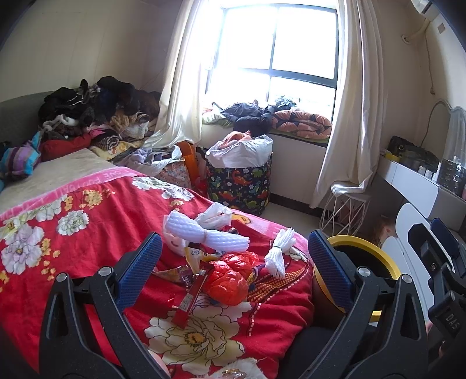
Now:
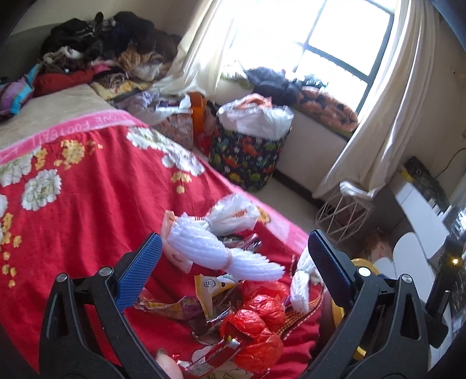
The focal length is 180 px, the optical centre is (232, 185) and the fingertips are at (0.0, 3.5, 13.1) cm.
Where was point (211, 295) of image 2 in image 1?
[197, 260]
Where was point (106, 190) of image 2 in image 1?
[123, 216]
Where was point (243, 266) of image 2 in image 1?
[215, 237]
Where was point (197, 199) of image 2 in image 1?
[189, 213]
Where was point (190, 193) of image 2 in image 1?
[184, 211]
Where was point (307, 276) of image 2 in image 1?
[280, 250]
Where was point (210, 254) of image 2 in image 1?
[190, 229]
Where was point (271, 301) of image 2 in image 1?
[237, 256]
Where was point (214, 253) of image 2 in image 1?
[193, 229]
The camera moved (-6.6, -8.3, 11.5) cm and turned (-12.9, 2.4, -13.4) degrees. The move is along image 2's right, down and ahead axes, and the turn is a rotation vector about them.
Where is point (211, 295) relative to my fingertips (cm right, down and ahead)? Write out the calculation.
In image 1: (197, 260)
Lens distortion: too large to triangulate
Depth by eye ≈ 17.8 cm
Right of the camera ≈ -2.5 cm
Down from the camera ≈ 12.6 cm
From the fingertips = (right, down, depth) − fingertips = (-2.5, 12.6, 17.8) − (0.0, 3.5, 13.1) = (-2.5, 9.1, 4.7) cm
Between the fingers? no
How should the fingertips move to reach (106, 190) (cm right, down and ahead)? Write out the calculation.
In image 1: (123, 216)
Lens distortion: large, but it mostly cancels out here
Corrected for the turn = (123, 216) rotated by (12.9, -2.4, 13.4) degrees = (113, 148)
Shift in y = 148 − 190 = -42 px
Pixels from centre = 148 − 185 = -37 px
Depth = (focal length × move down − pixels from centre × move ahead) ÷ shift = (180 × (-8.3) − (-37) × 11.5) ÷ (-42) = (-1494 − (-425.5)) ÷ (-42) = -1068.5 ÷ (-42) = 25.4 cm
Right of the camera ≈ -21.8 cm
Down from the camera ≈ 0.8 cm
From the fingertips = (right, down, depth) − fingertips = (-21.8, 0.8, 25.4) − (0.0, 3.5, 13.1) = (-21.8, -2.7, 12.3) cm
Between the fingers? no
